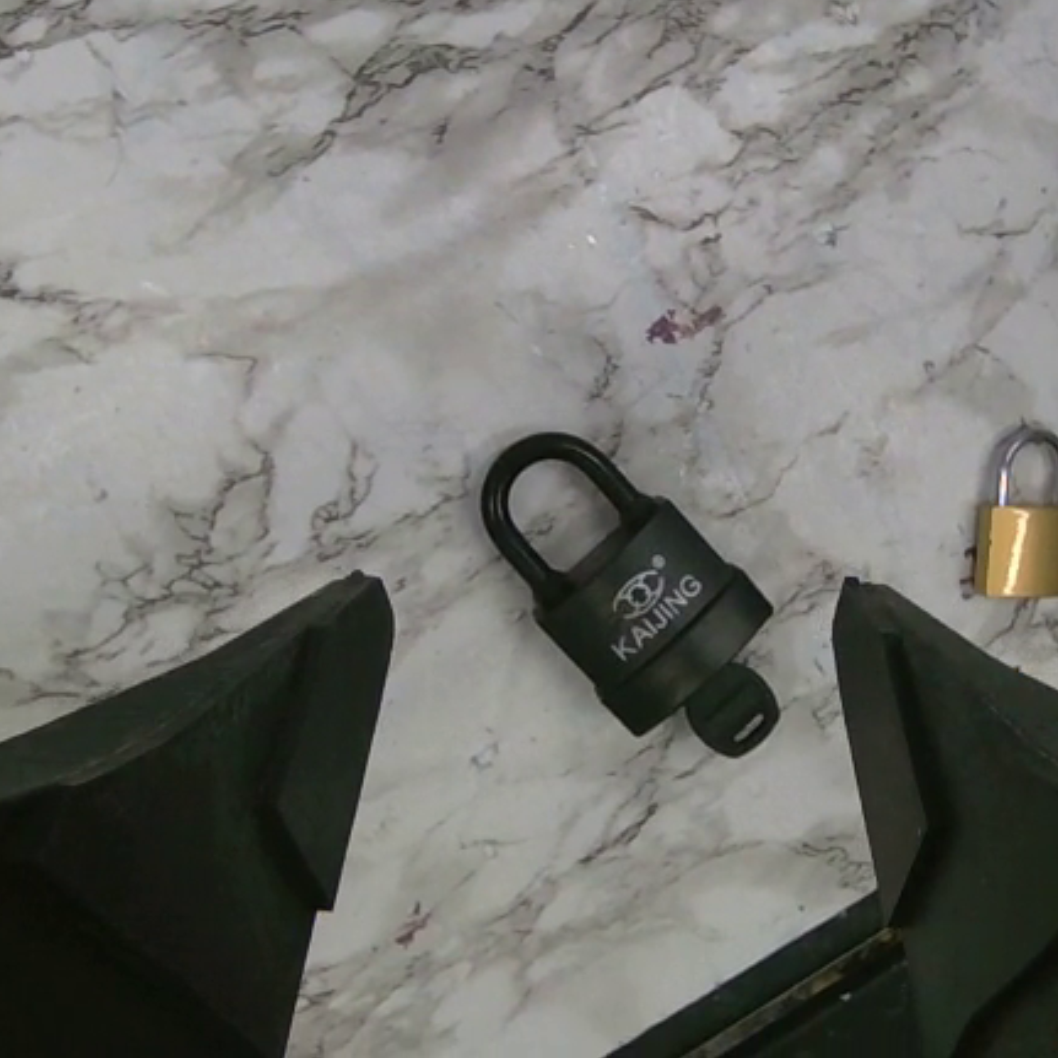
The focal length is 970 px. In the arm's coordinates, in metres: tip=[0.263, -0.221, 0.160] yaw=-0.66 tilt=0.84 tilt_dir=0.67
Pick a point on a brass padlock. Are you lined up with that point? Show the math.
Brass padlock: at (1029, 543)
Where the gripper would land if lowered vertically: (511, 519)
Error right in the picture: about 0.174 m
Error up in the picture: about -0.013 m
Picture right, in the arm's axes = (cos(yaw), sin(yaw)) = (cos(-0.66), sin(-0.66)) = (0.790, -0.613)
Picture up, in the arm's axes = (-sin(yaw), cos(yaw)) = (0.613, 0.790)
Move = error right * picture right + error up * picture up = 0.174 * (0.790, -0.613) + (-0.013) * (0.613, 0.790) = (0.129, -0.117) m
New position = tip + move = (0.263, -0.221) + (0.129, -0.117) = (0.392, -0.338) m
Length of the move = sqrt(0.129^2 + (-0.117)^2) = 0.174 m
Lined up (within 0.02 m)? 0.174 >= 0.02, so no
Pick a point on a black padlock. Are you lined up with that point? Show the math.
Black padlock: at (654, 617)
Where the gripper would land if lowered vertically: (511, 519)
Error right in the picture: about 0.039 m
Error up in the picture: about -0.028 m
Picture right, in the arm's axes = (cos(yaw), sin(yaw)) = (cos(-0.66), sin(-0.66)) = (0.790, -0.613)
Picture up, in the arm's axes = (-sin(yaw), cos(yaw)) = (0.613, 0.790)
Move = error right * picture right + error up * picture up = 0.039 * (0.790, -0.613) + (-0.028) * (0.613, 0.790) = (0.014, -0.046) m
New position = tip + move = (0.263, -0.221) + (0.014, -0.046) = (0.277, -0.267) m
Length of the move = sqrt(0.014^2 + (-0.046)^2) = 0.048 m
Lined up (within 0.02 m)? 0.048 >= 0.02, so no
